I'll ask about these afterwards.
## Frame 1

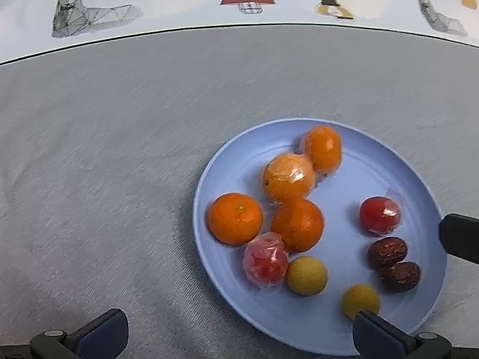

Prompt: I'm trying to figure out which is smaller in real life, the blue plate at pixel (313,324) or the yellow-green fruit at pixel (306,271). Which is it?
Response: yellow-green fruit

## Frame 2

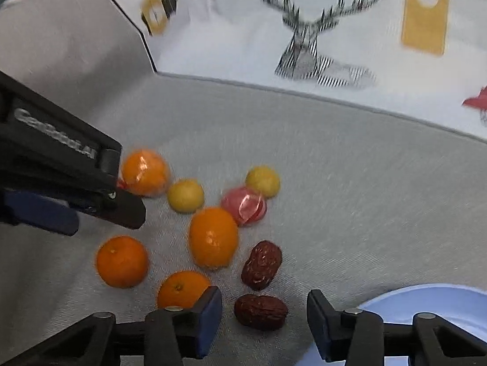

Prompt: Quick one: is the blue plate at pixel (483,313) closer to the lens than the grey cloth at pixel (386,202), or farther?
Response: closer

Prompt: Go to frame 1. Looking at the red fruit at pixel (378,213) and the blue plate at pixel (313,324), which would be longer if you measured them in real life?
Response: blue plate

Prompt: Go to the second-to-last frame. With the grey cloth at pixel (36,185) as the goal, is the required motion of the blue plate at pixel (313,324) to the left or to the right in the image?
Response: left

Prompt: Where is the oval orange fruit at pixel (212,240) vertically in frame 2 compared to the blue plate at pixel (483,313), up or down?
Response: up

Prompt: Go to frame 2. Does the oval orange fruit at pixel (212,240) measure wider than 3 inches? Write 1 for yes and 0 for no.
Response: 0

